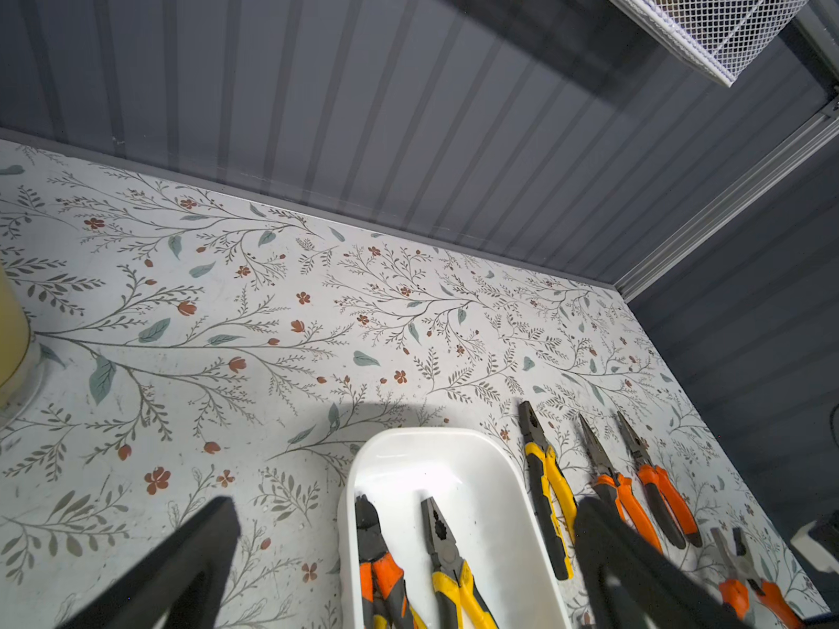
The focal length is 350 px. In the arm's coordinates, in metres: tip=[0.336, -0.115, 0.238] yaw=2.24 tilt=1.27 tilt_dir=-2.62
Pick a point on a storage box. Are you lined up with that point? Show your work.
Storage box: at (489, 489)
Going straight down, the gripper lands at: (263, 611)
Error right in the picture ≈ 0.180 m
Error up in the picture ≈ 0.090 m
Picture right, in the arm's axes = (cos(yaw), sin(yaw)) = (cos(2.24), sin(2.24)) = (-0.620, 0.784)
Picture up, in the arm's axes = (-sin(yaw), cos(yaw)) = (-0.784, -0.620)
Move = error right * picture right + error up * picture up = 0.180 * (-0.620, 0.784) + 0.090 * (-0.784, -0.620) = (-0.182, 0.085) m
New position = tip + move = (0.336, -0.115) + (-0.182, 0.085) = (0.154, -0.030) m
Length of the move = sqrt((-0.182)^2 + 0.085^2) = 0.201 m
Lined up (within 0.02 m)? 0.201 >= 0.02, so no
